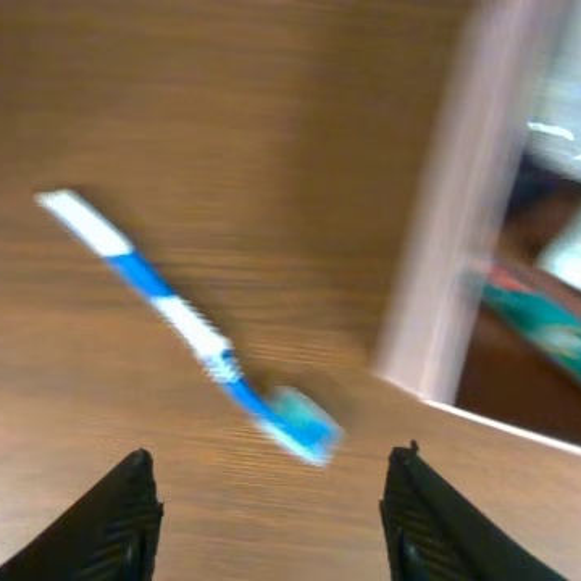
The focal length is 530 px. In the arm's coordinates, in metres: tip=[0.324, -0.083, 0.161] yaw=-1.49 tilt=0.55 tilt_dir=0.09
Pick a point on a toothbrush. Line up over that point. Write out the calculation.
Toothbrush: at (291, 417)
Spot straight below the gripper: (274, 390)
Offset right in the image ≈ 0.009 m
Offset up in the image ≈ -0.012 m
Image right, in the arm's axes = (cos(yaw), sin(yaw)) = (cos(-1.49), sin(-1.49)) = (0.081, -0.997)
Image up, in the arm's axes = (-sin(yaw), cos(yaw)) = (0.997, 0.081)
Move = offset right × image right + offset up × image up = 0.009 × (0.081, -0.997) + (-0.012) × (0.997, 0.081) = (-0.011, -0.010) m
Goal = tip + move = (0.324, -0.083) + (-0.011, -0.010) = (0.313, -0.093) m
Distance to move = √((-0.011)² + (-0.010)²) = 0.015 m
Lined up to begin with (within 0.02 m)? 0.015 < 0.02, so yes
